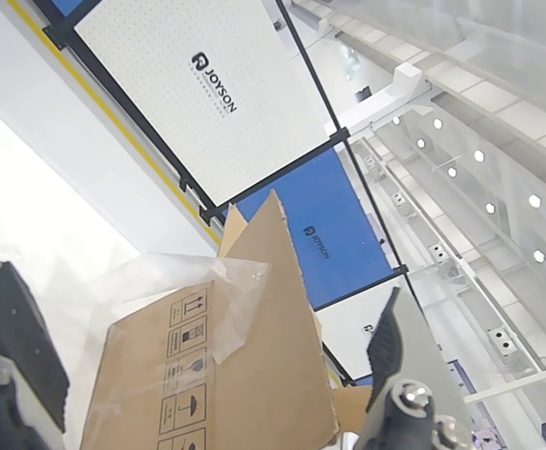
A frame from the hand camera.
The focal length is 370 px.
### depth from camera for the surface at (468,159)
About 6.53 meters.

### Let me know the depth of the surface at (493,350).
About 6.06 meters.

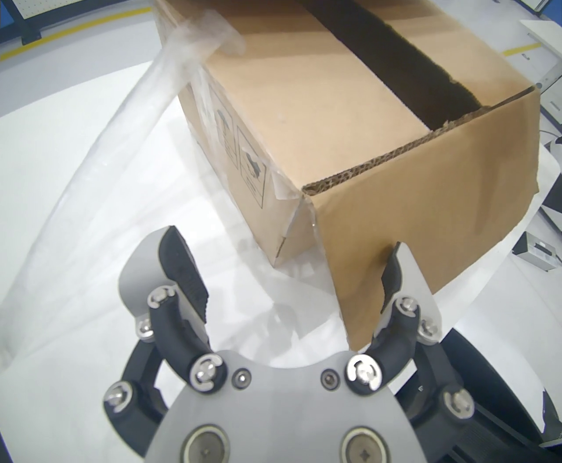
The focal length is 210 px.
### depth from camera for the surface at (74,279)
About 0.21 meters.

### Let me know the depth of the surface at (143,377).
About 0.07 meters.

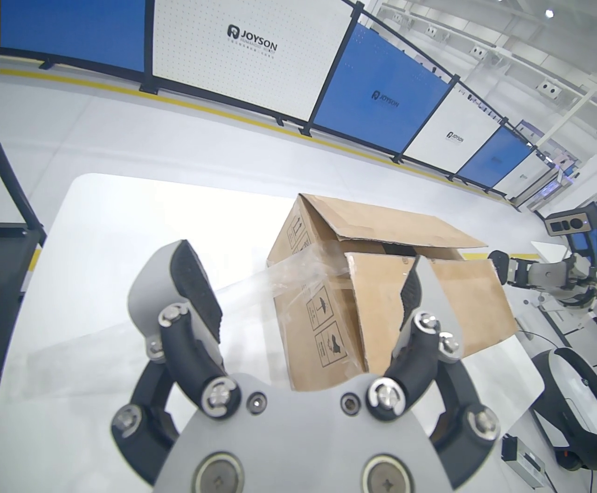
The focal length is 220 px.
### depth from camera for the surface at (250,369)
About 0.30 meters.

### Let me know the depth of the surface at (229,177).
About 1.50 meters.

